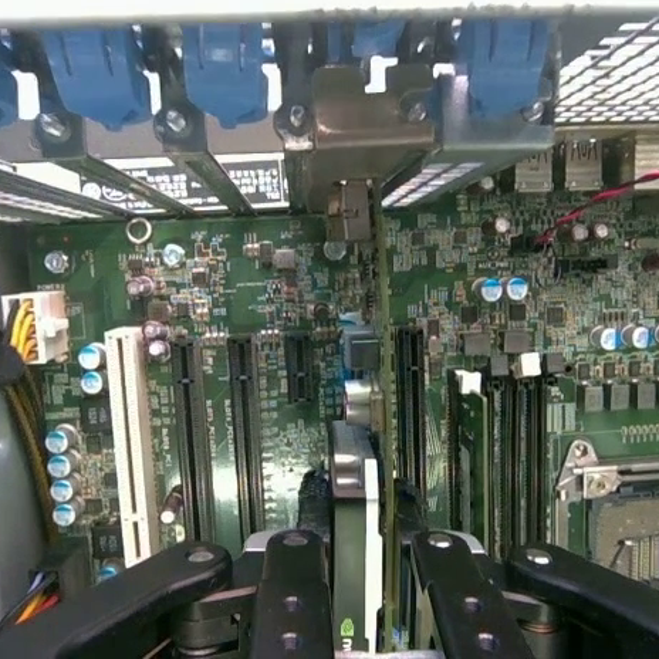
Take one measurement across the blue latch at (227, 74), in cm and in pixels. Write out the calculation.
Real size: about 1.1 cm
Edge pixels: (186, 78), (261, 71)
Size in pixels = sqrt((261 - 186)^2 + (78 - 71)^2) = 75 px
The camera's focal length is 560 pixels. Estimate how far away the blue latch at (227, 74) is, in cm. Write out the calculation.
Depth = focal length * real size / size in pixels = 560 * 1.1 / 75 = 8.2 cm
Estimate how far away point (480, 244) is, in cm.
20.8
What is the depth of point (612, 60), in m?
0.115
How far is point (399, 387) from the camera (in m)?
0.208
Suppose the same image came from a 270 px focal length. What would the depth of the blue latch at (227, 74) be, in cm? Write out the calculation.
Depth = focal length * real size / size in pixels = 270 * 1.1 / 75 = 4.0 cm
